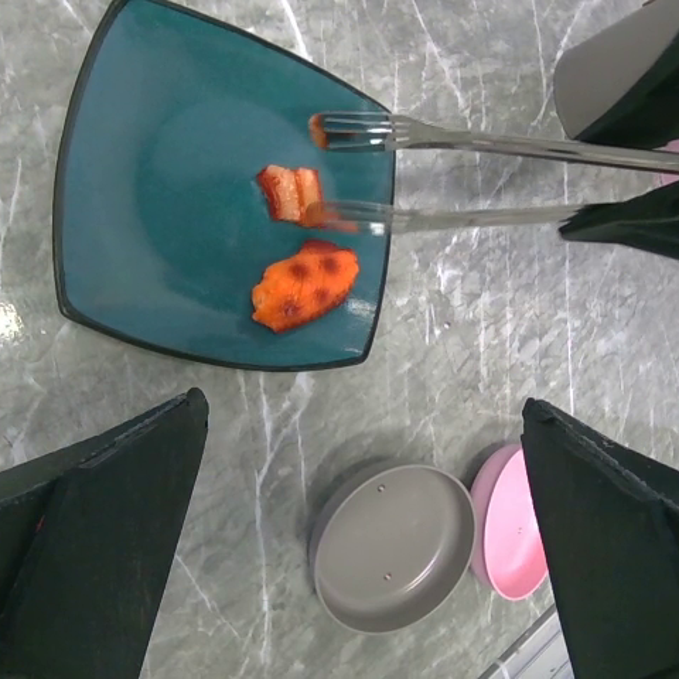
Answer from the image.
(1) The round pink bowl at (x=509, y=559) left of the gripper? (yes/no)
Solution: no
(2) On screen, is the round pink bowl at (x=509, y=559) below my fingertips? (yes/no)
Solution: yes
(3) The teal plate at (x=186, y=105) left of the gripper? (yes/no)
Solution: yes
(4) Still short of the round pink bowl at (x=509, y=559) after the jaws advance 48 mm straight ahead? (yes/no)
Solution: yes
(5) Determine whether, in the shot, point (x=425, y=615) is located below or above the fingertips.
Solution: below
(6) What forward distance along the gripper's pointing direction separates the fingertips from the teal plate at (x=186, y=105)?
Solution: 0.201 m
